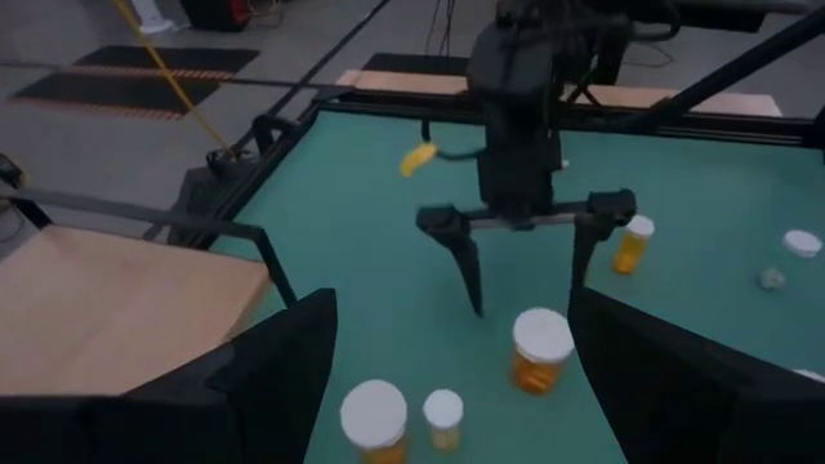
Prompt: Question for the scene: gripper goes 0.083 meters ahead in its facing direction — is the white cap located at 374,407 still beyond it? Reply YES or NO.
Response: YES

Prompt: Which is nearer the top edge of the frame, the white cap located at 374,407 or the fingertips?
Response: the fingertips

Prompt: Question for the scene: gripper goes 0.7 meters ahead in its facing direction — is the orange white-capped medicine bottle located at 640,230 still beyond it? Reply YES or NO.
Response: NO

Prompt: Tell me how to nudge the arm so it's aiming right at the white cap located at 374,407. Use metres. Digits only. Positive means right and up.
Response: (-0.039, -0.151)

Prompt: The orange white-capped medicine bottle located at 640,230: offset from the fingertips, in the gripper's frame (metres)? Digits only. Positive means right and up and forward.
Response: (0.200, -0.073, 0.275)

